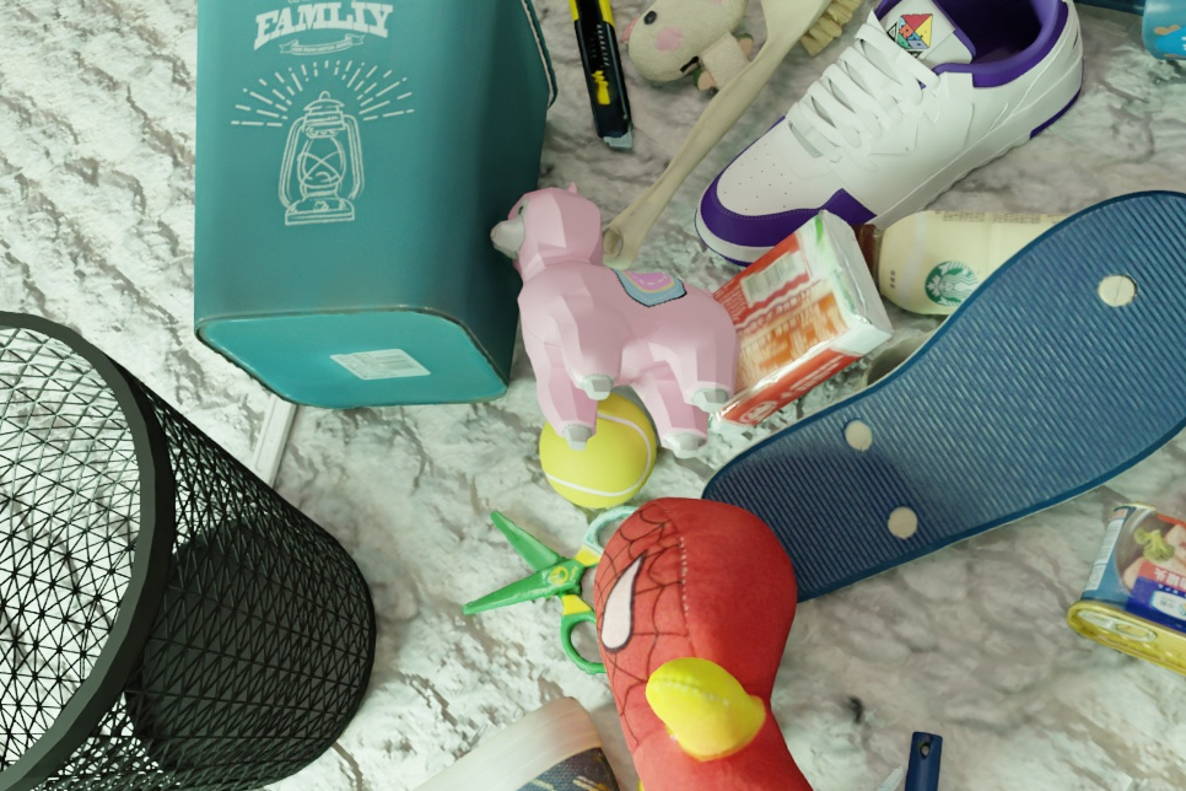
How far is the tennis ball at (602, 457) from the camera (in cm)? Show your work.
Edge pixels: (546, 479), (654, 429)
Physical span ≈ 6.7 cm
Span in pixels = sqrt((654 - 546)^2 + (479 - 429)^2) = 119 px
Focal length ≈ 1130 px
Distance from the camera = focal length * physical span / span in pixels = 1130 * 6.7 / 119 = 63.6 cm
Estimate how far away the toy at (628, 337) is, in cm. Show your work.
Edge pixels: (574, 186), (574, 449)
Physical span ≈ 14.0 cm
Span in pixels = 449 - 186 = 263 px
Distance from the camera = focal length * physical span / span in pixels = 1130 * 14.0 / 263 = 60.2 cm
